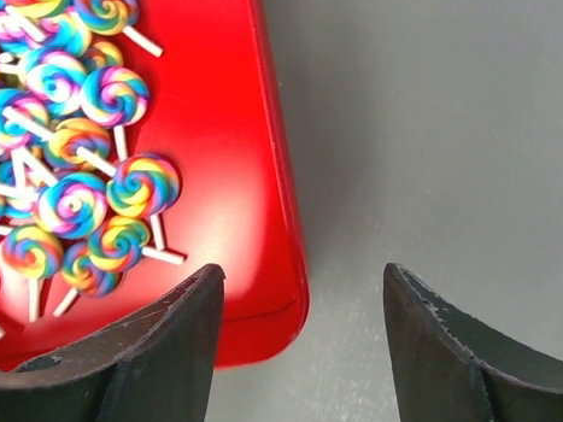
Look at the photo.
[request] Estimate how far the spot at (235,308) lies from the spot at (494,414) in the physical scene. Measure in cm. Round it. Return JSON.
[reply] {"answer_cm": 16}
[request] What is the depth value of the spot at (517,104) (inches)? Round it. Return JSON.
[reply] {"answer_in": 8}
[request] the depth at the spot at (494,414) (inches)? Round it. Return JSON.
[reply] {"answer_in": 3}
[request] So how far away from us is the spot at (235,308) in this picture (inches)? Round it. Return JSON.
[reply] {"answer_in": 9}
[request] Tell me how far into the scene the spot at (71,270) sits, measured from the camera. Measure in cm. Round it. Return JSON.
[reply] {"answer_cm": 22}
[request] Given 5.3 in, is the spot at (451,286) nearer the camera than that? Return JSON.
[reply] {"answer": false}
